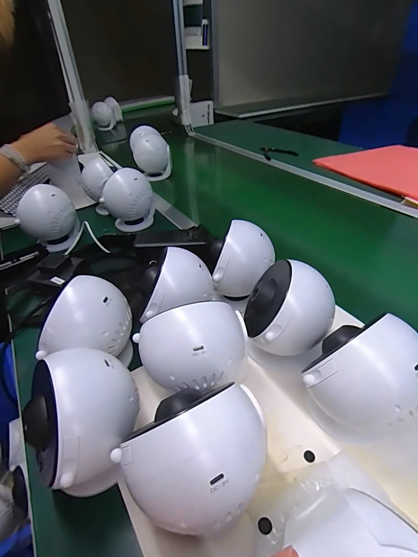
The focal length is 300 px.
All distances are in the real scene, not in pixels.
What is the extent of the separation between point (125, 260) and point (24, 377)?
22.6cm

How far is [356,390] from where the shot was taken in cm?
24.3

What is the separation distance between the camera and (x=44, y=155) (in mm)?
658

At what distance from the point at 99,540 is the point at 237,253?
0.33m

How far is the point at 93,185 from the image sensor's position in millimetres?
692

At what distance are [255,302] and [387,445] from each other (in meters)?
0.19

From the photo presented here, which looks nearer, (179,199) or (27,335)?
(27,335)

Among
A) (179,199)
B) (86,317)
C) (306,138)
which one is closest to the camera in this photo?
(86,317)

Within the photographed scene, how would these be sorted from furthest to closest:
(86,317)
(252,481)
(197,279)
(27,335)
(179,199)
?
(179,199), (27,335), (197,279), (86,317), (252,481)

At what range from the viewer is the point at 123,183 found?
0.60 meters

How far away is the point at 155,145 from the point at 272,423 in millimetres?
782

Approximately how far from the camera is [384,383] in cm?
23.3

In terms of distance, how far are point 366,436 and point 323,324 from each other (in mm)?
115

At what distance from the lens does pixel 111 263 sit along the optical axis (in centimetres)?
51.4

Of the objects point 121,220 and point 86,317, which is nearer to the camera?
point 86,317

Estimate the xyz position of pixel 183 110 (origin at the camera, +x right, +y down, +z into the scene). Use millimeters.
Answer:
(-111, -719, 1288)

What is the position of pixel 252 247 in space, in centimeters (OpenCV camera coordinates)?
(5.7, -4.0, 39.1)

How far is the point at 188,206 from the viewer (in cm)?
148.3

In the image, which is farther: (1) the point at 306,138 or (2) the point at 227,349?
(1) the point at 306,138

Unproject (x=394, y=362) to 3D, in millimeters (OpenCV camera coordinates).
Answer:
(143, 65, 233)

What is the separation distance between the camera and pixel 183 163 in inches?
50.95

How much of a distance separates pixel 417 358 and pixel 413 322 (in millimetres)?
1087

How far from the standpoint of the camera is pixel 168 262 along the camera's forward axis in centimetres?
36.1
